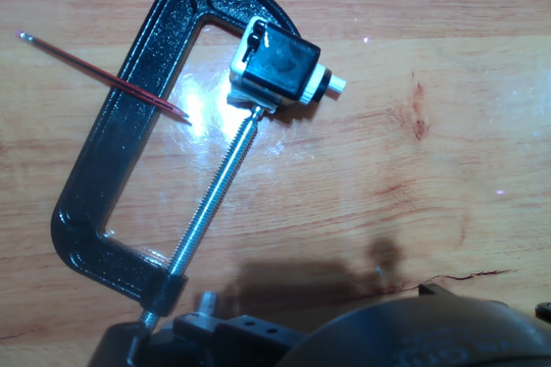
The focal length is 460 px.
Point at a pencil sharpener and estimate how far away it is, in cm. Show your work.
Pixel: (280, 76)
Edge pixels: (235, 54), (322, 97)
Apparent size = √((322 − 235)² + (97 − 54)²) = 97 px
True size ≈ 7.5 cm
Distance = focal length × true size / apparent size = 460 × 7.5 / 97 = 35.6 cm
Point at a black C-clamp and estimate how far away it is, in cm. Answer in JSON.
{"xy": [120, 268], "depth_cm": 41.6}
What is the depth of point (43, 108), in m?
0.425
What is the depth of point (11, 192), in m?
0.427
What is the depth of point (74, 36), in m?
0.423
